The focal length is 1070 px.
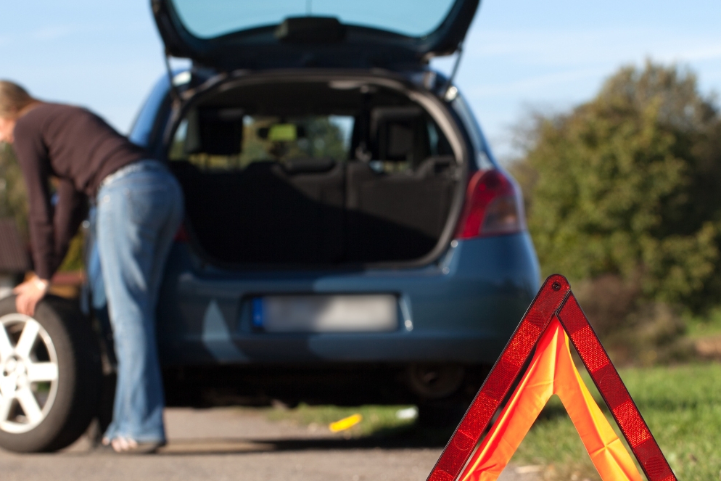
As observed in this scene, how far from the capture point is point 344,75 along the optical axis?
16.1 ft

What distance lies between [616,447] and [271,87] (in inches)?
151

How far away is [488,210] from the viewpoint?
455 cm

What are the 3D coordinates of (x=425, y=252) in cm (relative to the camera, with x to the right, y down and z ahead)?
(30, 6, 499)

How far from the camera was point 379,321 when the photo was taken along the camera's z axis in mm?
4403

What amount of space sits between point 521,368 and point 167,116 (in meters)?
2.86

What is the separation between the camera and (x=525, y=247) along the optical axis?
15.2 feet

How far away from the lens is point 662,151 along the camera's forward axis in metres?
40.8

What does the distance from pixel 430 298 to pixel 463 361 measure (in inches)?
11.9

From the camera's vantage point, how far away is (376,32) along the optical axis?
17.3 feet

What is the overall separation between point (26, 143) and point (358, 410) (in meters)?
3.95

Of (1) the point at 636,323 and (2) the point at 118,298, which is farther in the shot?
(1) the point at 636,323

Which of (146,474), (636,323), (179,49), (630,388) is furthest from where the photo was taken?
(636,323)

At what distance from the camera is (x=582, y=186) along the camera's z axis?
137 ft

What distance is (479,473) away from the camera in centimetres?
236

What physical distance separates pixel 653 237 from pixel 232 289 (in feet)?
126

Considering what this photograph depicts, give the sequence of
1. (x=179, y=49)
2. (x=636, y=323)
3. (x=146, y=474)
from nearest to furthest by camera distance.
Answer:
1. (x=146, y=474)
2. (x=179, y=49)
3. (x=636, y=323)

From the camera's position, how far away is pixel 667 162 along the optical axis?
40816mm

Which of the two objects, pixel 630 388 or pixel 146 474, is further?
pixel 630 388

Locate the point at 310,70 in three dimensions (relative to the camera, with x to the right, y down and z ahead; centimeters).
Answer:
(-23, -78, 495)

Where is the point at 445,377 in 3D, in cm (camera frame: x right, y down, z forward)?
(38, 61, 479)

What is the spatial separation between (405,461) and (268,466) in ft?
1.95

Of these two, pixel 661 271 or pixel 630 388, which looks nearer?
pixel 630 388
